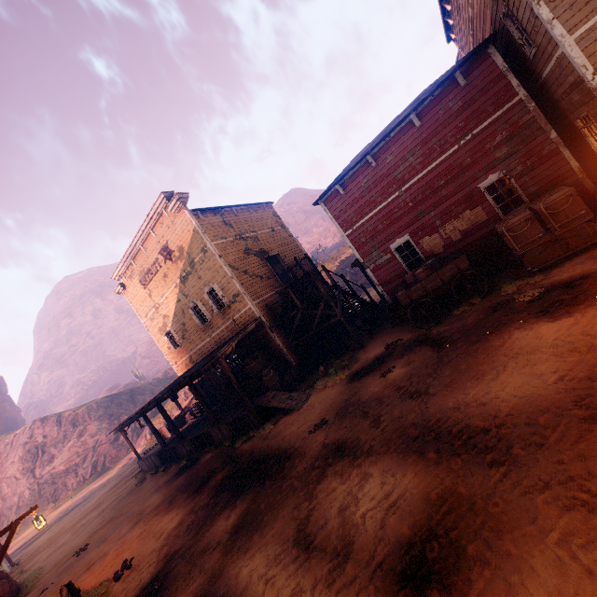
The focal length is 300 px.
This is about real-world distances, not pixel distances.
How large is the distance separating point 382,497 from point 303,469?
3002 mm

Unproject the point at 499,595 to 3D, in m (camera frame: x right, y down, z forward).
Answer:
(2.01, 2.97, 2.98)

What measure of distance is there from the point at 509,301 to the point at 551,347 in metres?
3.46

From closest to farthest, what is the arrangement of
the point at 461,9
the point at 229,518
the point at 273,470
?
the point at 229,518 → the point at 273,470 → the point at 461,9

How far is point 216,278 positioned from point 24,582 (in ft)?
56.7

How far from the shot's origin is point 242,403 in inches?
611

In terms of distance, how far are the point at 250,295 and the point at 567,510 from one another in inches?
573

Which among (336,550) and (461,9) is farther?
(461,9)

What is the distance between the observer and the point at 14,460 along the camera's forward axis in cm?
4644

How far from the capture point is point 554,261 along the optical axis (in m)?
9.27

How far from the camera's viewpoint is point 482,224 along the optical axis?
11656mm

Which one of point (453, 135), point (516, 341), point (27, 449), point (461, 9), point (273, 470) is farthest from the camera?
point (27, 449)

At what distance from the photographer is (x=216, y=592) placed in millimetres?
5559

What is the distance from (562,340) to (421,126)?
9.48 meters

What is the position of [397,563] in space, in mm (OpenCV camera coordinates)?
(1305, 3485, 3920)

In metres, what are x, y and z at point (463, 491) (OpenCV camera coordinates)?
(2.34, 2.74, 4.25)

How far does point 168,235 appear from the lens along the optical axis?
17.7 meters

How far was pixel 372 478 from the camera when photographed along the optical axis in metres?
5.68

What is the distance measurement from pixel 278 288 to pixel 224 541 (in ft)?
43.0

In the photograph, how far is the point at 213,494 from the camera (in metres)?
9.84

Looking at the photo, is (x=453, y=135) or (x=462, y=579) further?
(x=453, y=135)

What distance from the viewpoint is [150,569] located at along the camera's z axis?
26.0 feet

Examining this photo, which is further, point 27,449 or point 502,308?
point 27,449
